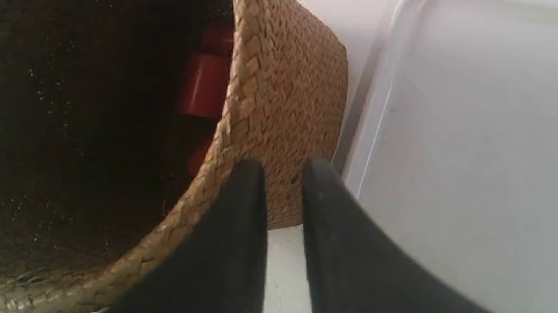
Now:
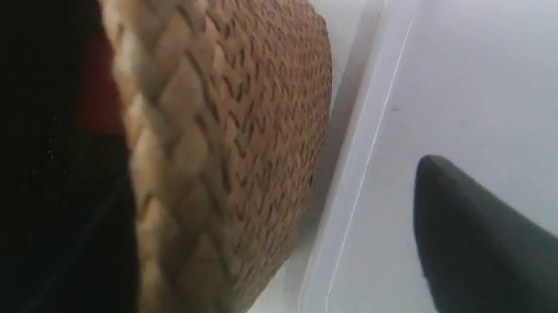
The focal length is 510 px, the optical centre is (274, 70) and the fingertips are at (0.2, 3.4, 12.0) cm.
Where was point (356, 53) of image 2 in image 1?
[366, 73]
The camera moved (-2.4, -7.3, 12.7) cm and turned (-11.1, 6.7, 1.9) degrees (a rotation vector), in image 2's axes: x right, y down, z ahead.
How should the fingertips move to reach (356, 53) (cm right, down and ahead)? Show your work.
Same point in image 1: (366, 73)
Lens distortion: small
With the camera's turn undone = (366, 73) rotated by (11.1, -6.7, -1.9) degrees = (305, -28)
Shift in y = -28 - 53 = -81 px
Pixels from centre = -28 - 70 = -98 px
Depth = (focal length * move down - pixels from centre * move ahead) / shift = (510 * (-7.3) - (-98) * 12.7) / (-81) = (-3723 - (-1244.6)) / (-81) = -2478.4 / (-81) = 30.6 cm
Right of the camera = (x - centre x) * depth / focal length = (356 - 274) * 30.6 / 510 = 4.9 cm
Down from the camera = (y - centre y) * depth / focal length = (53 - 70) * 30.6 / 510 = -1.0 cm
Offset = (right, down, depth) - fingertips = (4.9, -1.0, 30.6) - (0.2, 3.4, 12.0) = (4.7, -4.4, 18.6) cm
Is that point where the fingertips would close? no
